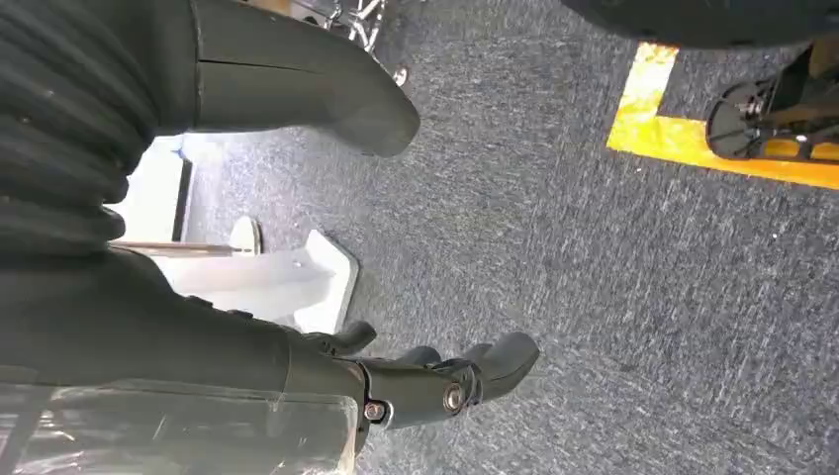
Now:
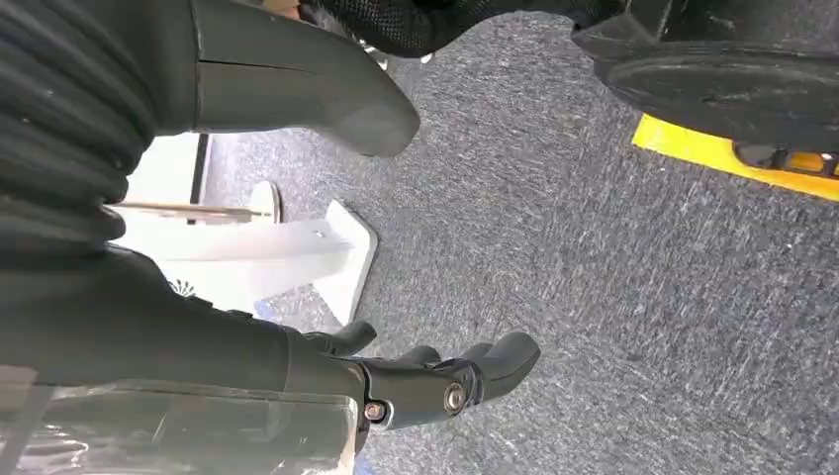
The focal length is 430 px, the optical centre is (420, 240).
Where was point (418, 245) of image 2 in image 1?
[399, 269]
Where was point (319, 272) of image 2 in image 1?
[299, 303]
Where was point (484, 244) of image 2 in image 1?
[465, 262]
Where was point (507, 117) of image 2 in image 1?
[481, 132]
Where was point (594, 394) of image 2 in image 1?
[588, 411]
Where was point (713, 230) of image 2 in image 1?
[696, 226]
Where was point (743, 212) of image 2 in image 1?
[724, 205]
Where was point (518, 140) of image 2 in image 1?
[494, 153]
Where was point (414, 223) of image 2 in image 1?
[394, 246]
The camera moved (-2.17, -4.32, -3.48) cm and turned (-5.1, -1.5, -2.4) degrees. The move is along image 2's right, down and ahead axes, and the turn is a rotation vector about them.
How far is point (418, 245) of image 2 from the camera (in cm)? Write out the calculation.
Same point in image 1: (399, 269)
Lens distortion: small
With the camera's turn undone = (399, 269) rotated by (5.1, 1.5, 2.4) degrees = (410, 230)
Shift in y = 230 − 245 = -15 px
Pixels from centre = 230 − 240 = -10 px
Depth = (focal length × move down − pixels from centre × move ahead) ÷ shift = (430 × (-4.32) − (-10) × (-3.48)) ÷ (-15) = (-1857.6 − 34.8) ÷ (-15) = -1892.4 ÷ (-15) = 126.2 cm
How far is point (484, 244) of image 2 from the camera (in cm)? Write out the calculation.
Same point in image 1: (465, 262)
Lens distortion: small
With the camera's turn undone = (465, 262) rotated by (5.1, 1.5, 2.4) degrees = (476, 226)
Shift in y = 226 − 244 = -18 px
Pixels from centre = 226 − 240 = -14 px
Depth = (focal length × move down − pixels from centre × move ahead) ÷ shift = (430 × (-4.32) − (-14) × (-3.48)) ÷ (-18) = (-1857.6 − 48.72) ÷ (-18) = -1906.32 ÷ (-18) = 105.9 cm
